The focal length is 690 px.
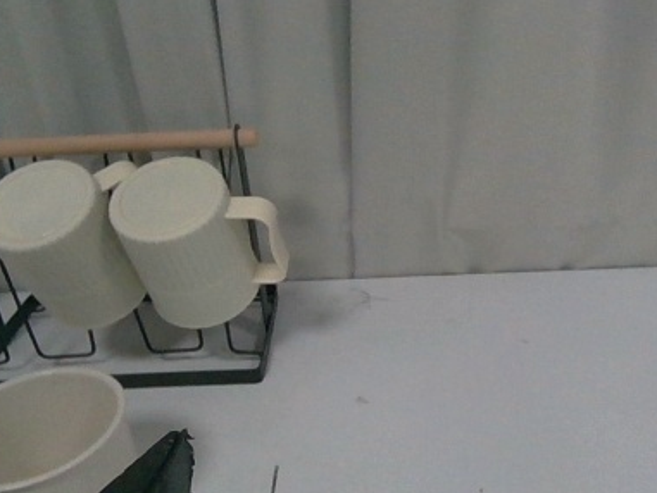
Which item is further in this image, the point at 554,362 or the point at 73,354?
the point at 73,354

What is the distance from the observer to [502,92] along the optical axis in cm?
53.0

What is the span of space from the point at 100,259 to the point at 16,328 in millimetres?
176

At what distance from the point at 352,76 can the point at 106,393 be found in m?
0.287

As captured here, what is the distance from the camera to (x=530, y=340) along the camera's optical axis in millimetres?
547

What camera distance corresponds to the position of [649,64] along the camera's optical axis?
0.510m

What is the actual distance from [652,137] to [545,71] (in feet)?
0.363

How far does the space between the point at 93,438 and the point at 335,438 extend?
153 millimetres

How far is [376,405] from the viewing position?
49.3cm

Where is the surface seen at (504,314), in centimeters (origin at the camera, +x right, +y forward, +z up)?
(15.2, 58.3, -5.9)

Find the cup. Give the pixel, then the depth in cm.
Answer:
(31, 447), 42.1 cm

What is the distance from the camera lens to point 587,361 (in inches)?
20.41

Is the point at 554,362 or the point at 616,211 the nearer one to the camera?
the point at 554,362

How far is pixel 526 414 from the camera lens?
1.545 ft

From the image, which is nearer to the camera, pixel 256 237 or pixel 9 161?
pixel 256 237

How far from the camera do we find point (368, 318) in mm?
596

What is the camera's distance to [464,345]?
1.801 ft

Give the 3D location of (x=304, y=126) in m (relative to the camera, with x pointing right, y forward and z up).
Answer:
(-0.018, 0.556, 0.095)
